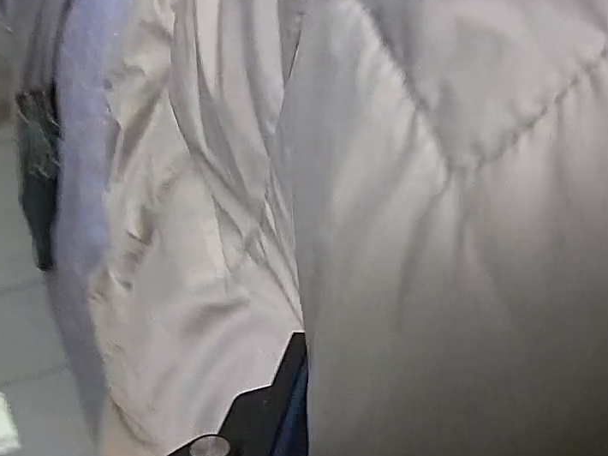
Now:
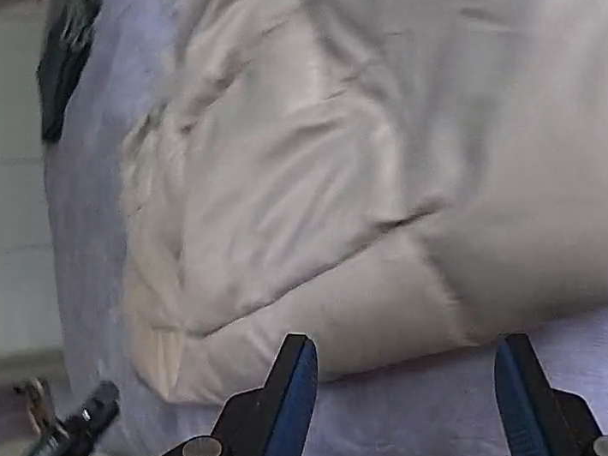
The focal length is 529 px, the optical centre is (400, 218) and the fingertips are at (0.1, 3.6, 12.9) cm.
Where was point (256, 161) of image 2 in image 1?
[179, 337]
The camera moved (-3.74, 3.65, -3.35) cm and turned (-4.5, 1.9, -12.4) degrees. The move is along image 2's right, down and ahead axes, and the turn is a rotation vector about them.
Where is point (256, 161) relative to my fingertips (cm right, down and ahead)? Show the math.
Same point in image 1: (179, 337)
Lens distortion: too large to triangulate
Depth by eye: about 23.2 cm
Right of the camera: about -6.5 cm
Down from the camera: about -2.6 cm
Offset = (right, down, depth) - fingertips = (-6.5, -2.6, 23.2) - (0.1, 3.6, 12.9) = (-6.6, -6.2, 10.3) cm
If I closed now, would that point be between the fingertips? no
